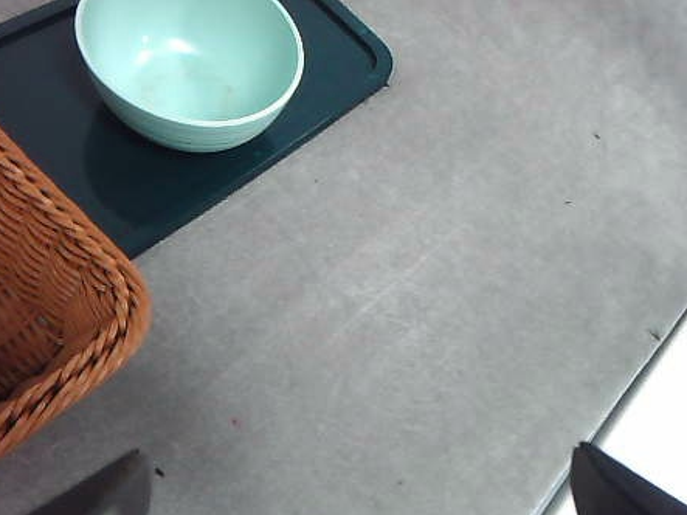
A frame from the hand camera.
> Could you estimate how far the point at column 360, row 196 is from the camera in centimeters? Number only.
45
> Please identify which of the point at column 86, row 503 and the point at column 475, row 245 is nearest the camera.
point at column 86, row 503
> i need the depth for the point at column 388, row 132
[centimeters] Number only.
48
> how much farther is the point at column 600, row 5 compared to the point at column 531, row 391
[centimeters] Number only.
20
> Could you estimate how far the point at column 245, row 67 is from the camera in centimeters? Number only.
45
